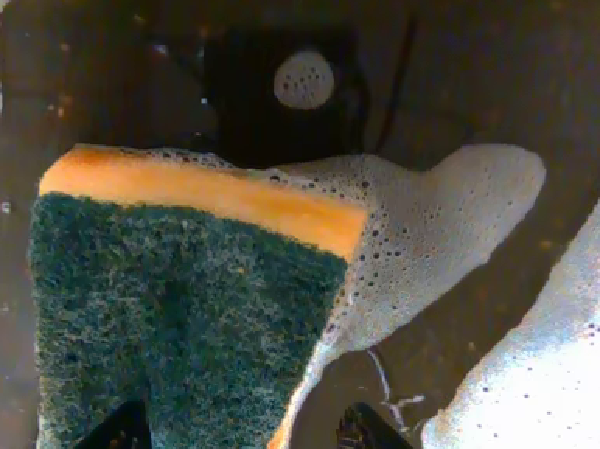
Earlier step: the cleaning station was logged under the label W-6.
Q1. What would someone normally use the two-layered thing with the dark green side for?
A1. It is normally used for scrubbing and wiping dishes or surfaces clean.

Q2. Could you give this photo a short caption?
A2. Scouring sponge amid soapy suds

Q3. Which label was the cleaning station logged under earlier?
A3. The cleaning station was logged under the label W-6.

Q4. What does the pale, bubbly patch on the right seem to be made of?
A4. Soap foam

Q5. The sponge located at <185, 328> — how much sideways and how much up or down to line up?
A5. 0.9 centimeters left, 2.0 centimeters up.

